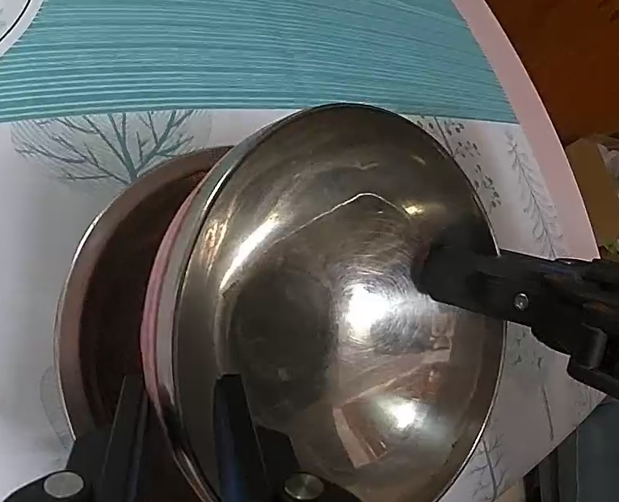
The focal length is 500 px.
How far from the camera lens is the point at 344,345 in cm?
16.3

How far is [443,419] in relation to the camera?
6.44 inches

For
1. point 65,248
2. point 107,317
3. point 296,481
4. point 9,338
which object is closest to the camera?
point 296,481

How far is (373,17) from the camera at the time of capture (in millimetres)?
363

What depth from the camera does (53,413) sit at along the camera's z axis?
16.2 centimetres

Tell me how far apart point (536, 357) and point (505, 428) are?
0.067m

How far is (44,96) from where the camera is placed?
0.199m

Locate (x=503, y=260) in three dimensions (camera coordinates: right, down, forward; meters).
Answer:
(0.064, 0.002, 0.153)

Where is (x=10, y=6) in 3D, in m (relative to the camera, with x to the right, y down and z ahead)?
(-0.147, -0.133, 0.203)

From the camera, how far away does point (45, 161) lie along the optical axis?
0.191 metres

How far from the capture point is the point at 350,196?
0.159 metres

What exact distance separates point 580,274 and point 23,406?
21.1 centimetres

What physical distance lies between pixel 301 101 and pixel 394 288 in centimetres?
15.5

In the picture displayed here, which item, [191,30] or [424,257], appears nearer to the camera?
[424,257]

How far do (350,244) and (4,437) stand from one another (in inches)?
5.62

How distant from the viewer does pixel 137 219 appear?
6.00 inches

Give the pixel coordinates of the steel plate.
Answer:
[98, 317]

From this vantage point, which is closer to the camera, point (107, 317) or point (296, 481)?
point (296, 481)
